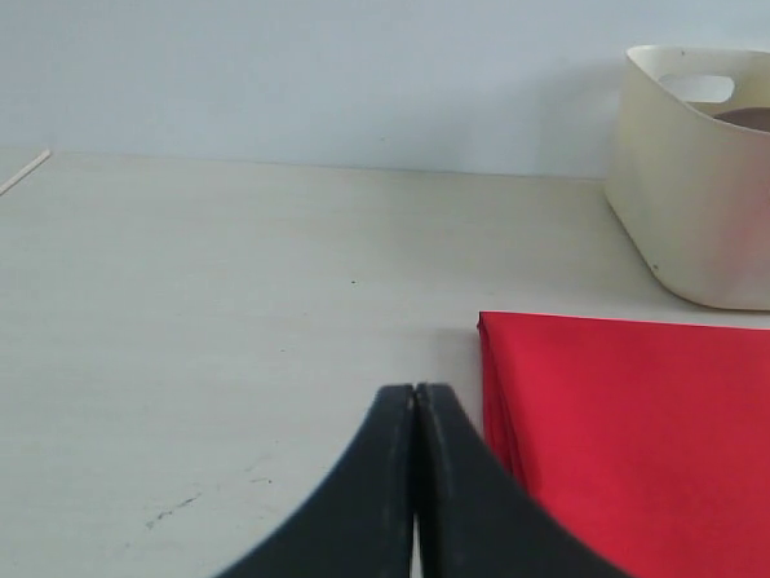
### Which direction, left or right, aligns the end effector with the cloth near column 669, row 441?
(1) left
(2) right
2

### Would you say the end effector should go up or down, in its camera view, to point directly at the cloth?
(1) up
(2) down
2

### In the direction the gripper is pointing, how far off is the cloth?
(1) 401 mm
(2) 183 mm
2

